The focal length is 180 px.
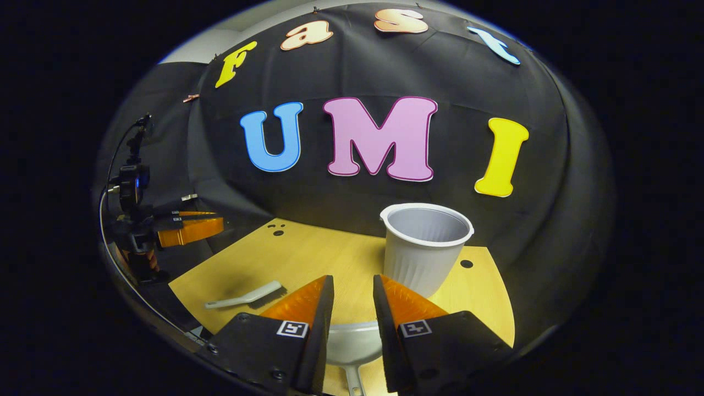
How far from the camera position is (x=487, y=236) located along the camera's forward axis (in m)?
0.468

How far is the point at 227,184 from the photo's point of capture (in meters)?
0.676

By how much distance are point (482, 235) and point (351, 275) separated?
462 millimetres

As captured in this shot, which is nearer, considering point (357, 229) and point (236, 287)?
point (236, 287)

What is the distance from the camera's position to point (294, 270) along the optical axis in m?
0.493

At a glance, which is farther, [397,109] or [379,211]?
[379,211]

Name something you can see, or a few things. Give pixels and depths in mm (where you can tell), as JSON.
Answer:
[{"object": "white dustpan", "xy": [352, 344]}, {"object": "small white broom", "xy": [244, 297]}, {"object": "white ribbed garbage bin", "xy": [423, 247], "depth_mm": 276}, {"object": "wooden desktop", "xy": [308, 258], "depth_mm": 555}]

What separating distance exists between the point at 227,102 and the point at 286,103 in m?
0.335

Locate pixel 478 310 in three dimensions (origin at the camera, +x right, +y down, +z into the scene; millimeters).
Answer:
(322, 314, 277)

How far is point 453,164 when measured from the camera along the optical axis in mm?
402

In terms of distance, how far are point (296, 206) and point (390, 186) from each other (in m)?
0.364

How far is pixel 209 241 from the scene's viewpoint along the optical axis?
65.7 cm

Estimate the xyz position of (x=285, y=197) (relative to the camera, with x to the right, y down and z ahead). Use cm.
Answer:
(-25.8, -2.0, 63.5)

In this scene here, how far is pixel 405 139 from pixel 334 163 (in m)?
0.216

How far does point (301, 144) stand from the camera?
49.8 cm

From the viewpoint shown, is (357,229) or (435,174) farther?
(357,229)

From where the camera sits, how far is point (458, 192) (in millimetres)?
434

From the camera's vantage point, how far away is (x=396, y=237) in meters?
0.313
